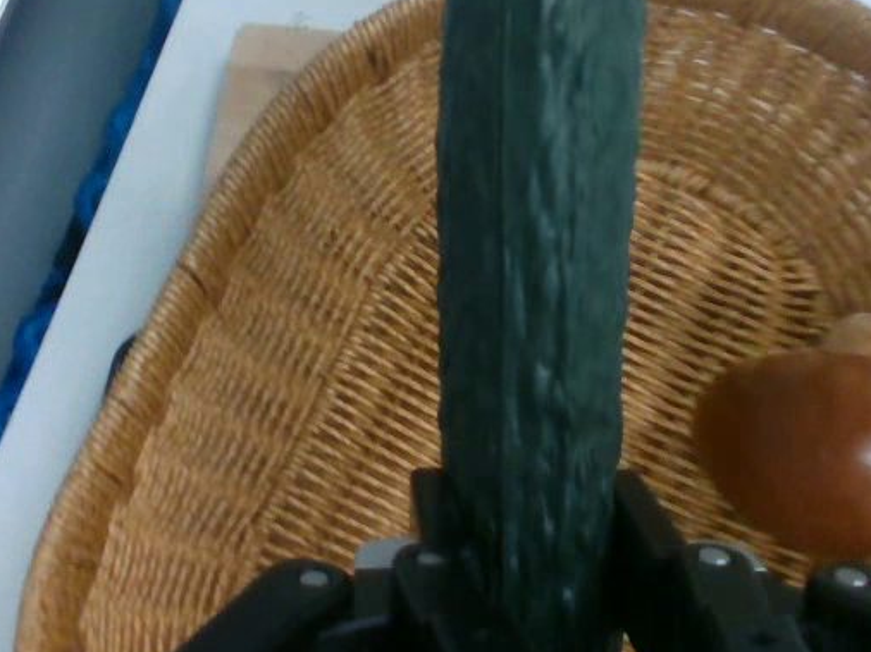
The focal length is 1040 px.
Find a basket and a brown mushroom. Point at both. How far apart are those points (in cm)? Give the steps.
Basket: at (264, 425), depth ~ 37.4 cm
Brown mushroom: at (799, 432), depth ~ 30.4 cm
Offset in the image plane ~ 16.1 cm
Depth offset = 37.4 - 30.4 = 7.0 cm
Total distance = sqrt(offset in the image plane**2 + depth offset**2) = sqrt(16.1**2 + 7.0**2) = 17.6 cm
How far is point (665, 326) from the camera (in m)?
0.369
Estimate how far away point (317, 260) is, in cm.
38.0
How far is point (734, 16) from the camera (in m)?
0.360
